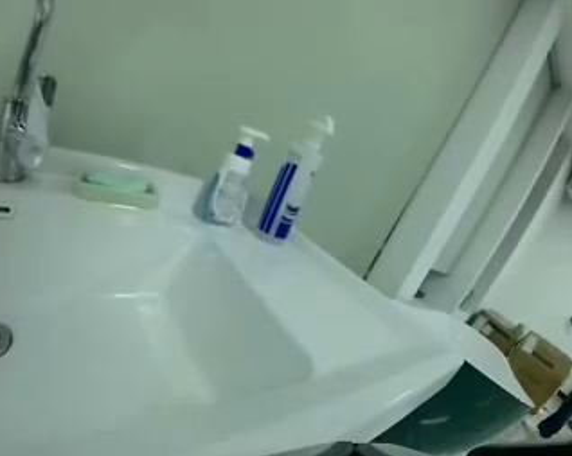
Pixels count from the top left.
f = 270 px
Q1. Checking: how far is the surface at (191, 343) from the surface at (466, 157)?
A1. about 130.5 cm

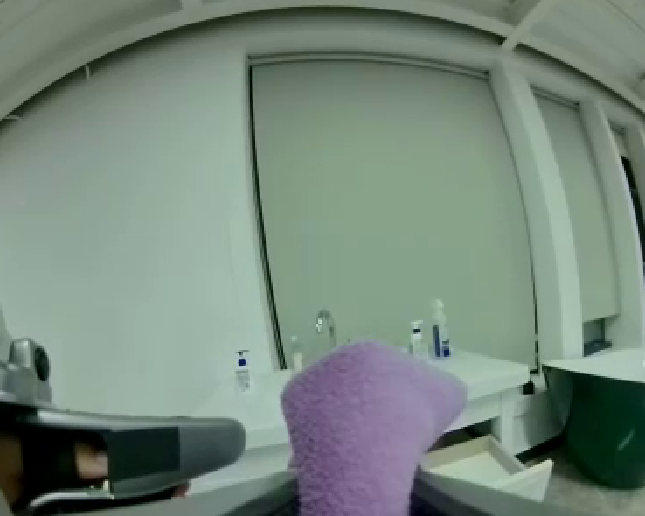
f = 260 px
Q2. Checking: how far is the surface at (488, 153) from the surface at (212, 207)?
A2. about 157.0 cm

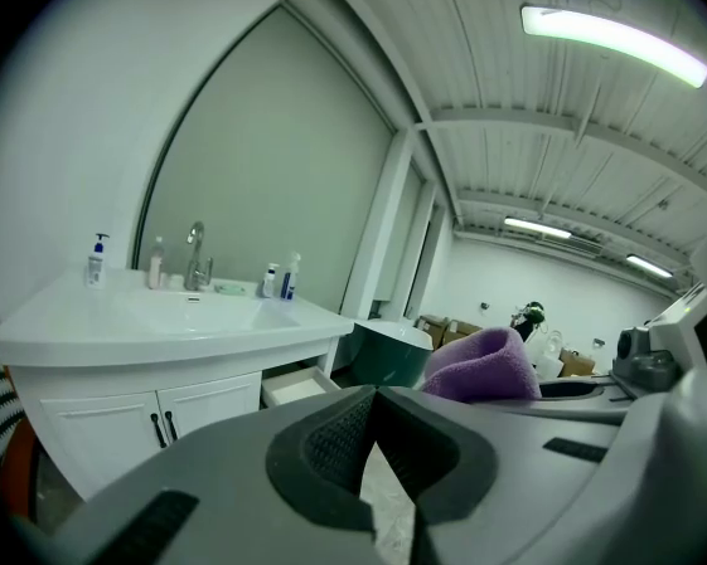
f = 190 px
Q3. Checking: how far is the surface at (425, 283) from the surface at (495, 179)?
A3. about 205.1 cm

